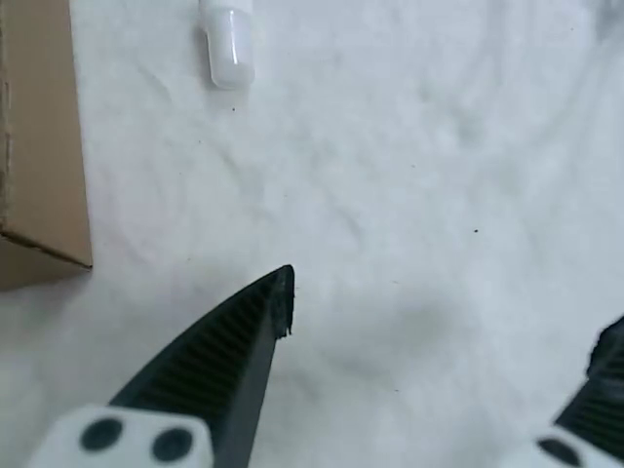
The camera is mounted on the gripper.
Q1. Under 0.04 m from the camera, the spot at 553,434?
A1. no

Q2. From where the camera stands, is the spot at 596,57 or the spot at 477,397 closer?
A2. the spot at 477,397

Q3. Find the distance between the spot at 375,183 and the camera.
A3. 0.185 m

